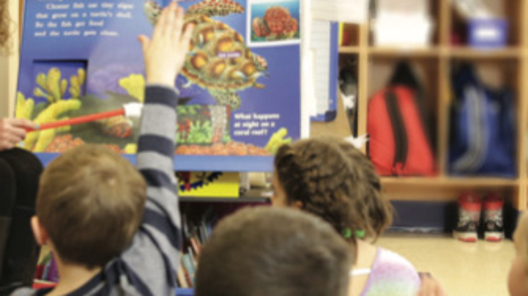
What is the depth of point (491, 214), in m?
4.881
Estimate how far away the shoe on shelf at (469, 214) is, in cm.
491.4
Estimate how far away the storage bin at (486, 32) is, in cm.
480.1
